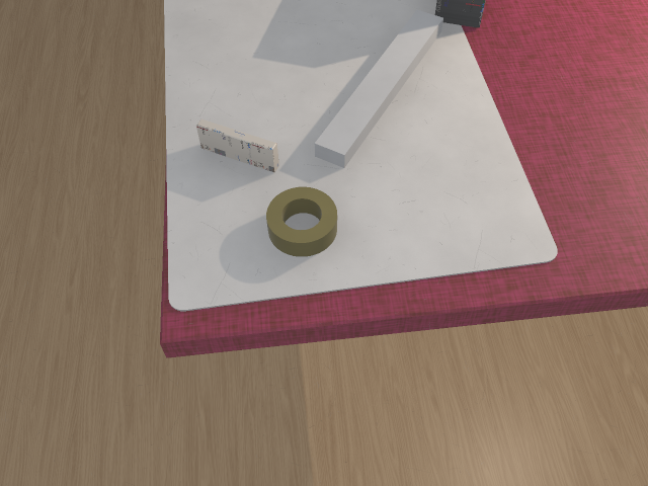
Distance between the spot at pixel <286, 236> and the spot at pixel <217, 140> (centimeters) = 12.2
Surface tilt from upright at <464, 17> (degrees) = 0
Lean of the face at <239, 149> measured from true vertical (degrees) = 0
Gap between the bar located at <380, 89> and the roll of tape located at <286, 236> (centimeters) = 4.6
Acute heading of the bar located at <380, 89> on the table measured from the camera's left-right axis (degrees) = 61
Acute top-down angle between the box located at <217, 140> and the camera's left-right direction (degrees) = 24
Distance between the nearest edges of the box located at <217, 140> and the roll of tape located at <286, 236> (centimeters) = 3.7
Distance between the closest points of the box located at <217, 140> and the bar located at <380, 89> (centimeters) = 3.3
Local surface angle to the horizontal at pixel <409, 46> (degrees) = 0
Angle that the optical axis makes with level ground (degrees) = 54
